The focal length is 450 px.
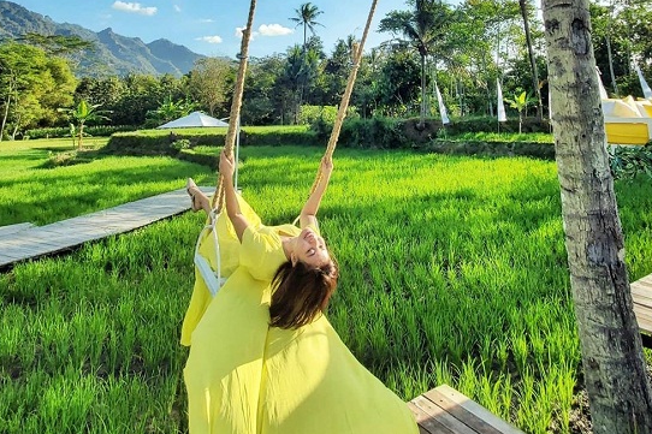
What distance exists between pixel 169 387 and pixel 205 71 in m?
40.6

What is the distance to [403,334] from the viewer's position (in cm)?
256

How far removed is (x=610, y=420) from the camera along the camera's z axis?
1489 mm

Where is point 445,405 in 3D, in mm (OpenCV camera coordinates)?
(448, 708, 1673)

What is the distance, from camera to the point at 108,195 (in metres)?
7.91

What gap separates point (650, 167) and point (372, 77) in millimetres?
24266

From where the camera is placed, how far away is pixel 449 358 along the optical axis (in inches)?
92.6

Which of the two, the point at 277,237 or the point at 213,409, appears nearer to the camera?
the point at 213,409

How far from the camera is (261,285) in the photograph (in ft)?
4.19

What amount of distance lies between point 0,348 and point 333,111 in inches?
1109

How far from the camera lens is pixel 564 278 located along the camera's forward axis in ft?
10.5

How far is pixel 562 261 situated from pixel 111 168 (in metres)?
11.8

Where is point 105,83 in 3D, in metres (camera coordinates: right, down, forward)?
(-20.86, -12.61, 42.41)

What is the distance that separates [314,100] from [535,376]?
125 feet

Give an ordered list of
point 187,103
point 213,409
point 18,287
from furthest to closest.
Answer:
point 187,103 → point 18,287 → point 213,409

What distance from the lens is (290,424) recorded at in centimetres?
107

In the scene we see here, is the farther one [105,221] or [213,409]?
[105,221]

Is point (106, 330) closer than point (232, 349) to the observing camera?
No

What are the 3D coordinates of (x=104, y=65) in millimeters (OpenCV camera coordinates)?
(-28403, -19378, 57473)

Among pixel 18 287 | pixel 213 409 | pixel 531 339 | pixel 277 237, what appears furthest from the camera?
pixel 18 287

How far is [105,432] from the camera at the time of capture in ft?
5.53

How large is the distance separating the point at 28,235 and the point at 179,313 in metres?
3.44

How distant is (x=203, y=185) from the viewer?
9.21 m
